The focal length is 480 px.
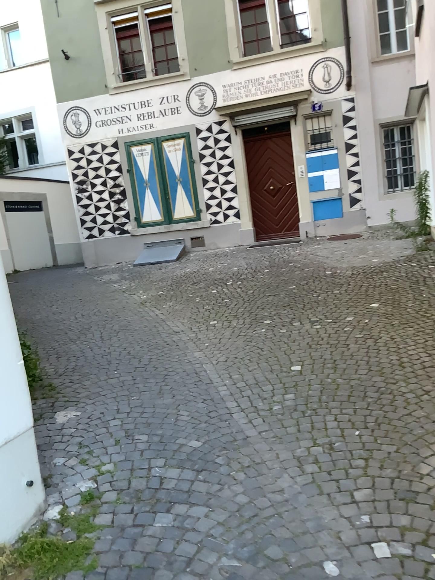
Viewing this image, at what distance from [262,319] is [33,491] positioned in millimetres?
3089

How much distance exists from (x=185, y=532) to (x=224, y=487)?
0.35 m

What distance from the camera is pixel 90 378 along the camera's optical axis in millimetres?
3748

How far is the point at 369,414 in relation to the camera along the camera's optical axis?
271 centimetres

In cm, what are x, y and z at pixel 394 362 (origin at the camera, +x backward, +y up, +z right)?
(-333, -54, 123)

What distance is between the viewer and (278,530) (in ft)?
6.29

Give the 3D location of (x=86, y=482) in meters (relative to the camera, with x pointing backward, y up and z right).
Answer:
(-2.32, -0.96, -0.63)

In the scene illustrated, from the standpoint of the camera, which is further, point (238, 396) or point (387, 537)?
point (238, 396)

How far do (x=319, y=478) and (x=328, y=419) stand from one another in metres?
0.55

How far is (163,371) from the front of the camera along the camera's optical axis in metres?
3.82

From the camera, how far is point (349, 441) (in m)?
2.49

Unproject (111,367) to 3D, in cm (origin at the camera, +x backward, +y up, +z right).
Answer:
(-399, -69, -87)

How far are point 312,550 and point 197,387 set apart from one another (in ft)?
5.78

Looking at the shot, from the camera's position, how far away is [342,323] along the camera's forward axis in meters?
4.25

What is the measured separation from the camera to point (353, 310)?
453cm

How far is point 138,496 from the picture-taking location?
2.19 meters

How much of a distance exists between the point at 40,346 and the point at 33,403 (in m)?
1.55

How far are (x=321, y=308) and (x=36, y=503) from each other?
3.35 metres

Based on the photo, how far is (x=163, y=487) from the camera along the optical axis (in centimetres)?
226
